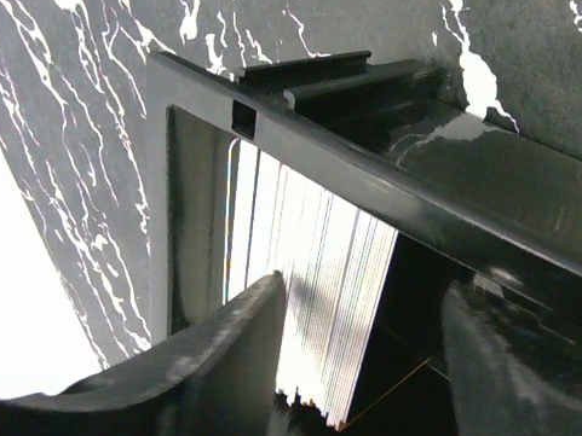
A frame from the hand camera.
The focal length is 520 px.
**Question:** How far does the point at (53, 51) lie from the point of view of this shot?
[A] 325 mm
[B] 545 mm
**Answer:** [A] 325 mm

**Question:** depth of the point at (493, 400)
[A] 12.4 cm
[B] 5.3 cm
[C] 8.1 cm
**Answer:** [C] 8.1 cm

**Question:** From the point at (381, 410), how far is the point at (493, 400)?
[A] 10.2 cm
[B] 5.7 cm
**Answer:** [A] 10.2 cm

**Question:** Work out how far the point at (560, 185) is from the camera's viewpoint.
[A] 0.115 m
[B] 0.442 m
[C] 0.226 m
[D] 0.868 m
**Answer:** [A] 0.115 m

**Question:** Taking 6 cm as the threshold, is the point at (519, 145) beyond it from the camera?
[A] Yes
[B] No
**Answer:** [A] Yes

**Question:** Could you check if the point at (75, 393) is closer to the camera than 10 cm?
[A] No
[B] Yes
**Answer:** [B] Yes

